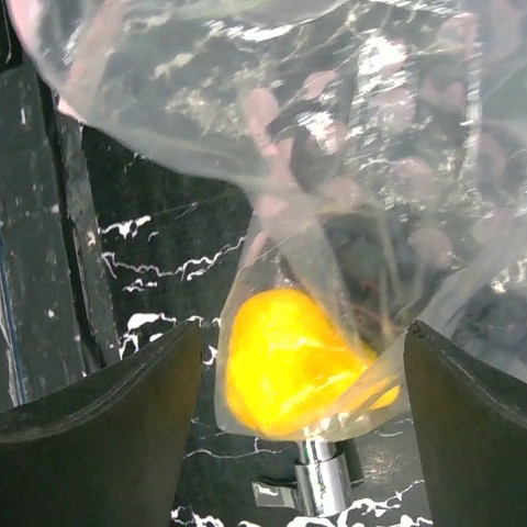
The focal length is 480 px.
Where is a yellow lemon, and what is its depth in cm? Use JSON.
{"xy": [294, 365], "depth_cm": 22.4}
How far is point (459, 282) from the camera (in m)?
0.257
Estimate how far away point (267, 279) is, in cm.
29.2
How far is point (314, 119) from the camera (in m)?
0.278
